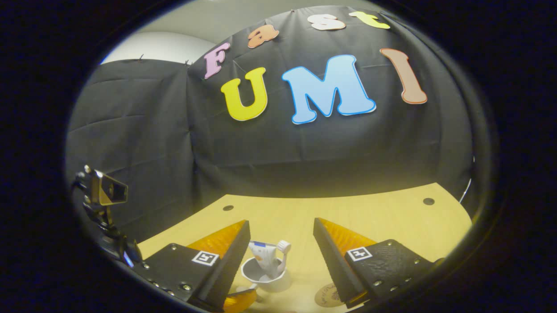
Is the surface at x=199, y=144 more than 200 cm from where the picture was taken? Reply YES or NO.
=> NO
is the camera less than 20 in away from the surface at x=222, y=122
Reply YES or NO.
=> NO
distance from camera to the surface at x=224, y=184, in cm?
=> It's roughly 89.9 cm from the lens.
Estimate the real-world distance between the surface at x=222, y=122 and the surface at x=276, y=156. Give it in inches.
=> 16.9 in or so.
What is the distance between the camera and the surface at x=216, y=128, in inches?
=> The surface at x=216, y=128 sits about 33.4 in away.
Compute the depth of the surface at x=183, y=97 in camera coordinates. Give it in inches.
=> About 35.6 in.
